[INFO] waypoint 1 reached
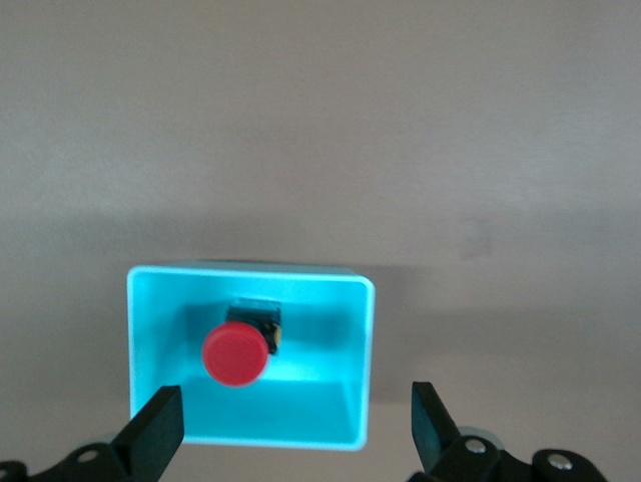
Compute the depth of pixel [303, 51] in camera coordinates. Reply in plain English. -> About 27.5 cm from the camera.
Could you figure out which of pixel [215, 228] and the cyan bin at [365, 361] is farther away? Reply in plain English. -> Pixel [215, 228] lies farther out.
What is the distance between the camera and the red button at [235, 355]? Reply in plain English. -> Somewhere near 23.4 cm.
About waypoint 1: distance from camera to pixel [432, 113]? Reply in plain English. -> The camera is 27.9 cm from pixel [432, 113].
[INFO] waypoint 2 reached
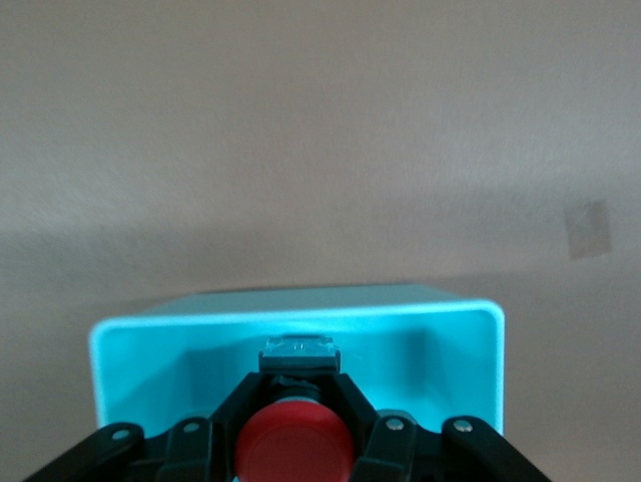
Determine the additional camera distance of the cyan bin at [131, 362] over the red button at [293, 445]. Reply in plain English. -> Depth difference is 6.0 cm.
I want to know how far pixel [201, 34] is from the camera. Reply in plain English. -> The camera is 18.9 cm from pixel [201, 34].
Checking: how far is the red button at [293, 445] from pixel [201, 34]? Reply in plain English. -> They're about 18.6 cm apart.
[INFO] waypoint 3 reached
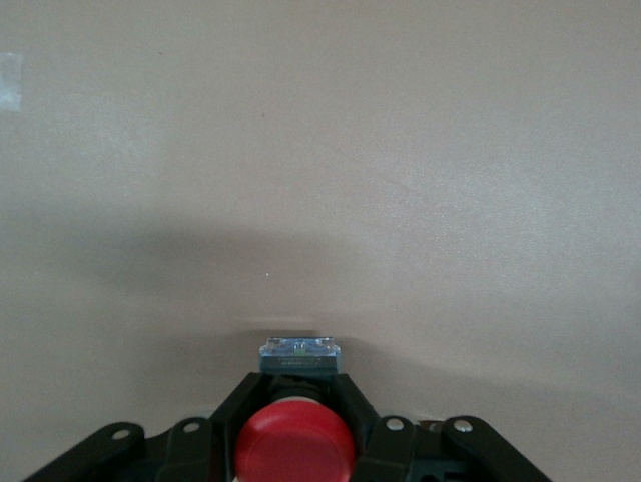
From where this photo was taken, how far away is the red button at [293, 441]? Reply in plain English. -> It's roughly 11.6 cm from the lens.
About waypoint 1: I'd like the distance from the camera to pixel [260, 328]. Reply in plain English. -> About 25.5 cm from the camera.
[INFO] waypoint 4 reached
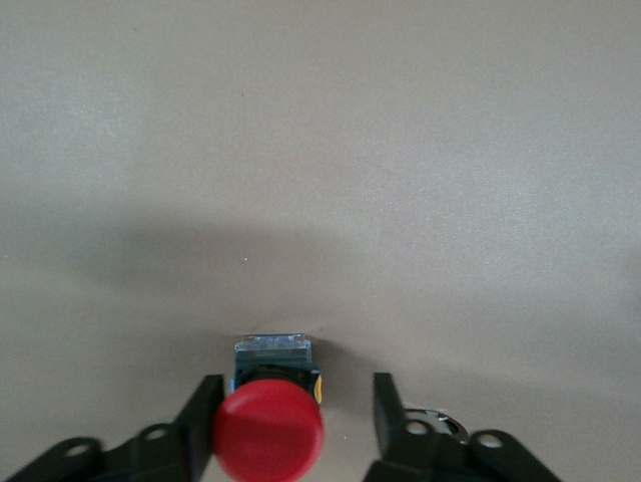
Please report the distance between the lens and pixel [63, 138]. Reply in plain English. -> 19.3 cm.
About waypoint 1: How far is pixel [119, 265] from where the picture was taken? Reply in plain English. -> Somewhere near 29.7 cm.
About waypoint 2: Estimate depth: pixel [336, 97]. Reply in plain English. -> Estimated at 19.5 cm.
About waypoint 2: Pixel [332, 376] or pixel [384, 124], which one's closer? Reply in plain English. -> Pixel [332, 376] is nearer the lens.
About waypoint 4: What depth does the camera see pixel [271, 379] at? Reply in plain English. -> The depth is 14.9 cm.
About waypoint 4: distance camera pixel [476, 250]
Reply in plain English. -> Looks like 19.9 cm.
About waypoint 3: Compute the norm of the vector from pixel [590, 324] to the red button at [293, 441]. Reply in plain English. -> Looks like 17.6 cm.
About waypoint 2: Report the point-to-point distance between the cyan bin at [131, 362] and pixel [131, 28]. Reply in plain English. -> My estimate is 15.7 cm.
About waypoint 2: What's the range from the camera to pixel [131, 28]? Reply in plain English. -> 18.7 cm, roughly.
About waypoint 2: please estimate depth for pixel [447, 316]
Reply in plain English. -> The camera is 19.3 cm from pixel [447, 316].
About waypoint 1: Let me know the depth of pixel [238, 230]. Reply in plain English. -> I'd estimate 29.2 cm.
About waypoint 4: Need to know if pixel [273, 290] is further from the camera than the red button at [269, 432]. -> Yes.
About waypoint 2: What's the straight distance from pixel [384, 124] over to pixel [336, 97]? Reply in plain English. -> roughly 2.8 cm
